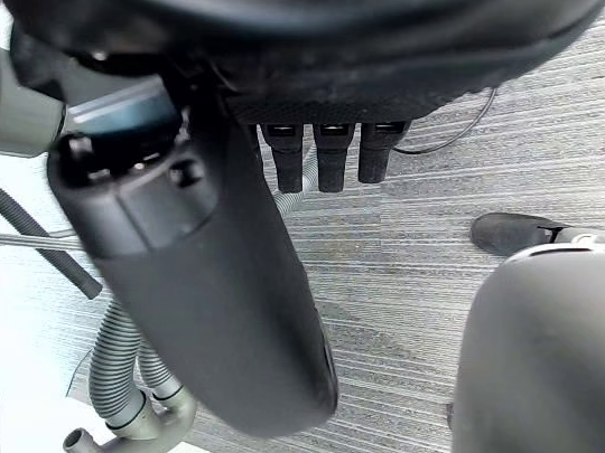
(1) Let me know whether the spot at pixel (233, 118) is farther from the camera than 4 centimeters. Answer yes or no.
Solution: yes
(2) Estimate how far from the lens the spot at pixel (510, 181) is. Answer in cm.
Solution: 54.2 centimeters
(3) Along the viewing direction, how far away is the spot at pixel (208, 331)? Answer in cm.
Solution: 6.1 centimeters
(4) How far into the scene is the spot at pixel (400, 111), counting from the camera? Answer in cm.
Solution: 8.1 centimeters
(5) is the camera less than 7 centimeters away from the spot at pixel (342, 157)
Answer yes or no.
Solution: no
